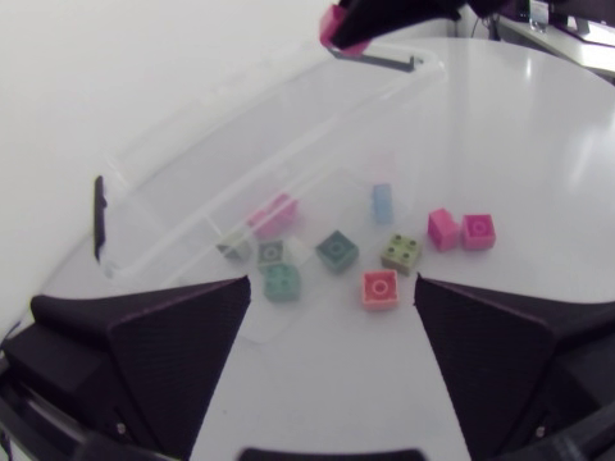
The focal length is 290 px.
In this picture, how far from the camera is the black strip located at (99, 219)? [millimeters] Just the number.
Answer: 158
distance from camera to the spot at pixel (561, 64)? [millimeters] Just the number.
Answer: 463
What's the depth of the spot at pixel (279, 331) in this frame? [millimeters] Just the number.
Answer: 275
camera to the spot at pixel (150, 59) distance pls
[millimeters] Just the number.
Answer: 422
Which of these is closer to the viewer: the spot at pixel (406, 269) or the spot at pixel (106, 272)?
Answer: spot at pixel (106, 272)
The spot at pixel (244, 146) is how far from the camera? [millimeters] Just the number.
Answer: 307
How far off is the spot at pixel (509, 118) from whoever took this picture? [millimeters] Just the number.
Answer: 375
